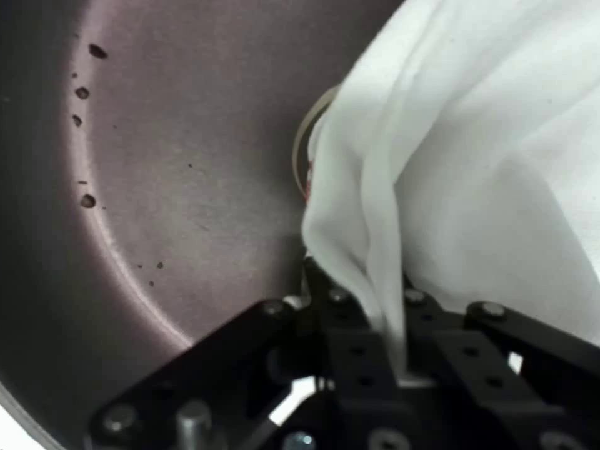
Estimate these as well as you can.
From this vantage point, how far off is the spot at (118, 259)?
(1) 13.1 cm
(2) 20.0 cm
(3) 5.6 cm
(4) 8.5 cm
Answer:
(2) 20.0 cm
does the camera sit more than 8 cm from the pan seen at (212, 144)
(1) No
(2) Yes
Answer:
(2) Yes
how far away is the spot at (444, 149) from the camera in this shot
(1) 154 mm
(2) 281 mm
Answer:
(1) 154 mm
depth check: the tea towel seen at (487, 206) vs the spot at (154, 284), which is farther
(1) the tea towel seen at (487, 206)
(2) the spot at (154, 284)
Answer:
(2) the spot at (154, 284)
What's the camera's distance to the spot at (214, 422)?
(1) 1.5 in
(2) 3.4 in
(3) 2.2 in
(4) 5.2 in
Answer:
(2) 3.4 in
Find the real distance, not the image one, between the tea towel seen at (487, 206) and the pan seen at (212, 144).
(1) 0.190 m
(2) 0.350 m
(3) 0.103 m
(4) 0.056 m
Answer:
(3) 0.103 m
